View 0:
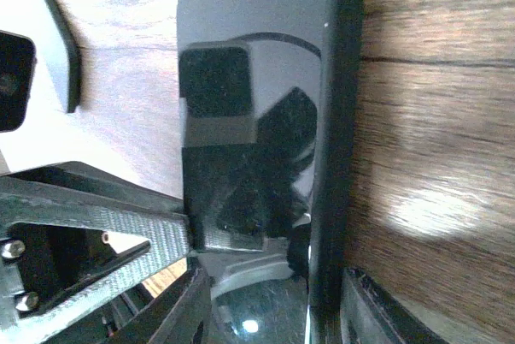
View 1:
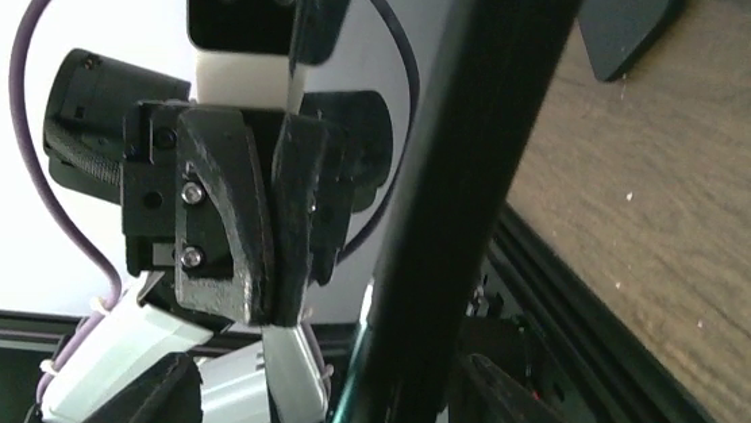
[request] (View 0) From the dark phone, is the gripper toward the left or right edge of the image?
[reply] right
